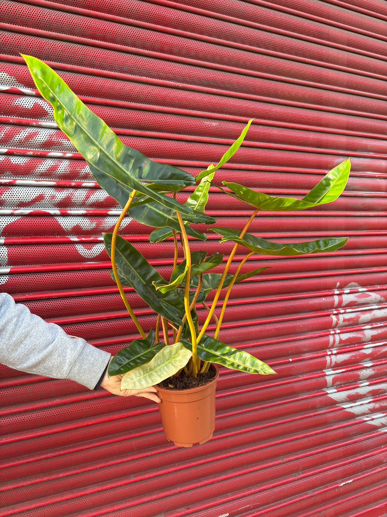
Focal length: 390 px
Prompt: What's the spatial distance between the potted plant at (190, 276) and the terracotta-colored pot at (188, 413)? (Unit: cm) Just the number.
Response: 31.9

Prompt: What's the spatial distance between the pot rim at (191, 388) and the plant stem at (186, 293)? (Unit: cm) Just the number.
Response: 22.0

Prompt: What's the spatial distance between the spot at pixel (83, 290) and the yellow-green leaf at (157, 367)? (Unit: cm) Just the number.
Response: 46.7

Prompt: What's the spatial distance between the spot at pixel (75, 267) and the spot at pixel (24, 261)? (Unit: cm) Just the number.
Response: 13.9

Prompt: Tell me the distance between the camera and the pot rim. (Unit: cm) Just the number.
Response: 87.1

Prompt: Given 160 cm, is the plant stem at (186, 293) nearer the camera than that?
Response: yep

Prompt: Find the depth of the potted plant at (190, 276). (Unit: cm) Just the number.
Response: 89.1

Prompt: Is the spot at pixel (102, 290) farther from the camera than the terracotta-colored pot?
Response: yep

